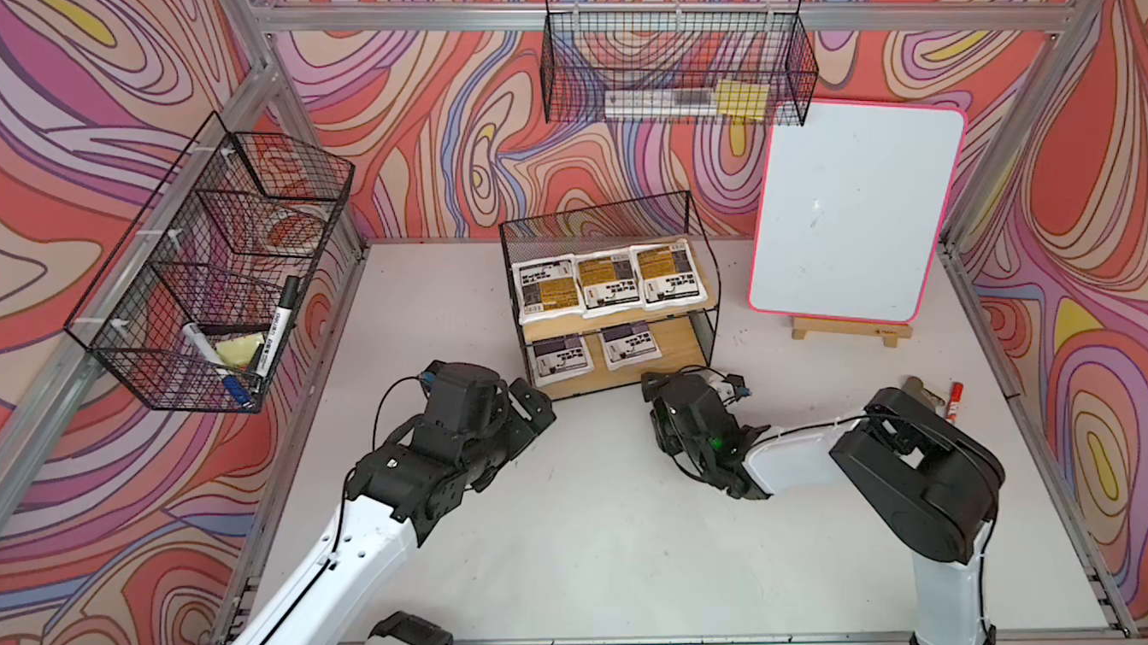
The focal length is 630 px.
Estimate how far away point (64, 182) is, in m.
0.624
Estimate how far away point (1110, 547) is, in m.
0.877
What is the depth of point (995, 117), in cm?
107.2
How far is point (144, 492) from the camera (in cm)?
73.2
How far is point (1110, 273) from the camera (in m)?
0.864
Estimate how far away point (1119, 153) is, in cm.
85.1
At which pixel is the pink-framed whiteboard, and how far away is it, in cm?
(856, 198), 95.4 cm
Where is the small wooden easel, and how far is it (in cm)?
(889, 332), 103.0 cm
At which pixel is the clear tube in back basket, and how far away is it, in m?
(631, 102), 0.831 m
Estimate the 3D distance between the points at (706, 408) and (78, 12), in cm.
78.8
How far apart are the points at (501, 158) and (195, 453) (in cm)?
64.9
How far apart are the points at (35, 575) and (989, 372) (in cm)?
126.1
